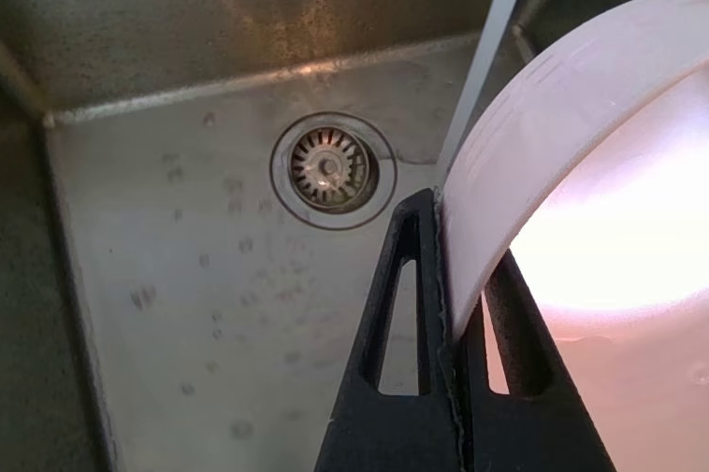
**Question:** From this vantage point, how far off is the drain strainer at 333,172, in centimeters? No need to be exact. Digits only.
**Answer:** 57

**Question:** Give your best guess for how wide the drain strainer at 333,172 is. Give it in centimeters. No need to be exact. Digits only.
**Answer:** 12

